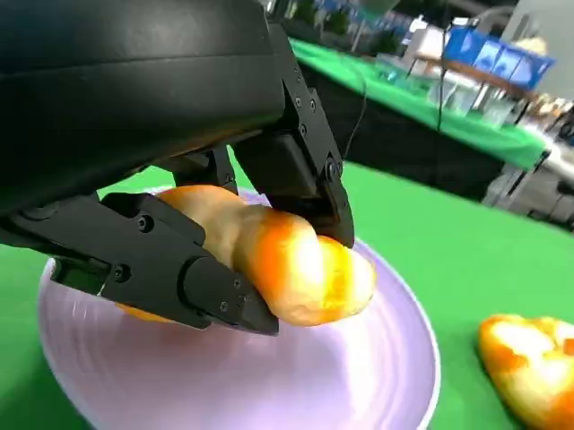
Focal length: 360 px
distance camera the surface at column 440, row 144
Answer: 80.4 cm.
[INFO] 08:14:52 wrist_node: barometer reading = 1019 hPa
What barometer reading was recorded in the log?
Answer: 1019 hPa
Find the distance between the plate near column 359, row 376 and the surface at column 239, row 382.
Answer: 6.3 cm.
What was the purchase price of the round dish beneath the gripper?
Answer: The price of the dish cannot be determined from the photo.
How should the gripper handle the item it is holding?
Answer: It should apply only gentle pressure, as the item appears soft and could be crushed or deformed.
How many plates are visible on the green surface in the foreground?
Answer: There is one plate on the green surface in the foreground.
